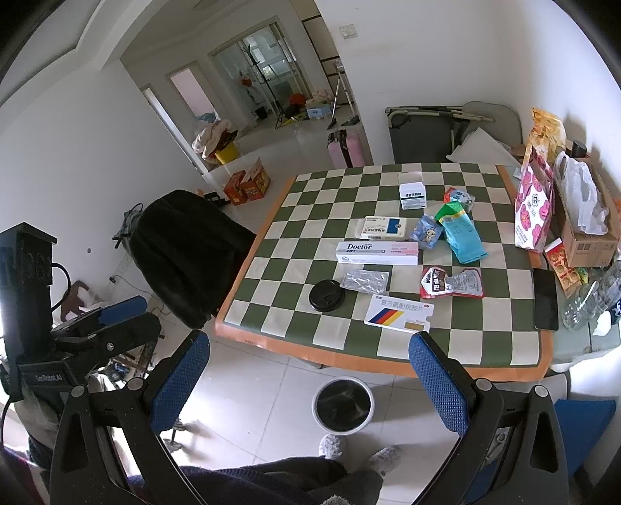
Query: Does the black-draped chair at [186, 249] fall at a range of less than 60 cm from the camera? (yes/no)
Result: no
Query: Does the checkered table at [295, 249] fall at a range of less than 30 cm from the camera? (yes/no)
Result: no
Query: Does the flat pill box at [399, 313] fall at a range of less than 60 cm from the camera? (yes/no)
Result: yes
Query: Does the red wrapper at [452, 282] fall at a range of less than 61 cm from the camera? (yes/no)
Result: yes
